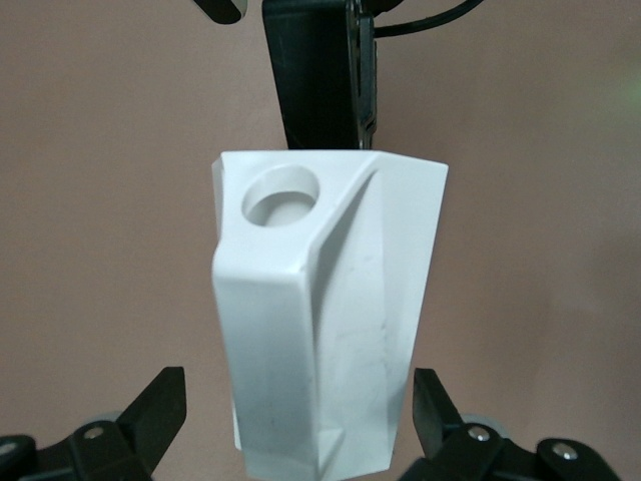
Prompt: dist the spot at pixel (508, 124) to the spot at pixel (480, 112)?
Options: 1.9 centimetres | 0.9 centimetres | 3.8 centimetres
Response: 3.8 centimetres

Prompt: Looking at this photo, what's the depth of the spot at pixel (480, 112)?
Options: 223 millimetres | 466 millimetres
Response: 466 millimetres

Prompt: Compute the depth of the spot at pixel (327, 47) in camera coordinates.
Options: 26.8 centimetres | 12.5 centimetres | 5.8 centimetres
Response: 12.5 centimetres

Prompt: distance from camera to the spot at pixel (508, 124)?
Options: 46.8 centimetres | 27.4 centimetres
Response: 46.8 centimetres

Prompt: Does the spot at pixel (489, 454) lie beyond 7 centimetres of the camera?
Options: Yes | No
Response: Yes

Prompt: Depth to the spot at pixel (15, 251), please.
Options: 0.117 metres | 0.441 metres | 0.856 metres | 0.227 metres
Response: 0.441 metres

